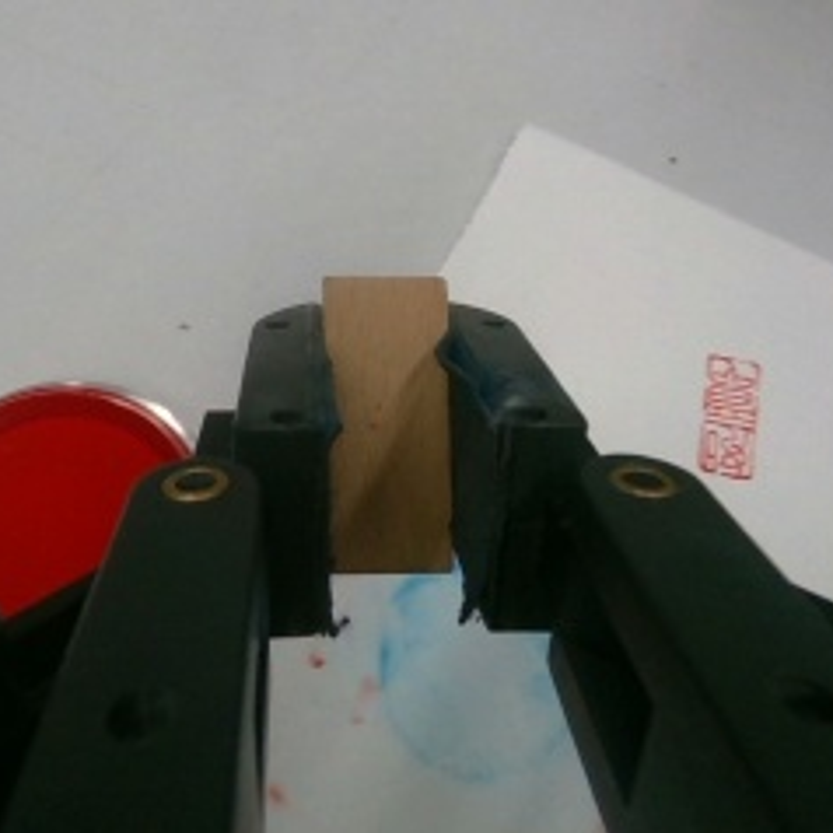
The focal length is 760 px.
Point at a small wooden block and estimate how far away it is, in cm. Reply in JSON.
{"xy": [383, 309], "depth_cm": 10.3}
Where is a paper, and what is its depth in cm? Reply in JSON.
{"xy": [750, 365], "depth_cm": 19.4}
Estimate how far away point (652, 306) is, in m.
0.200
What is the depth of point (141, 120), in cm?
22.6
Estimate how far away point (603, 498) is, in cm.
7.6
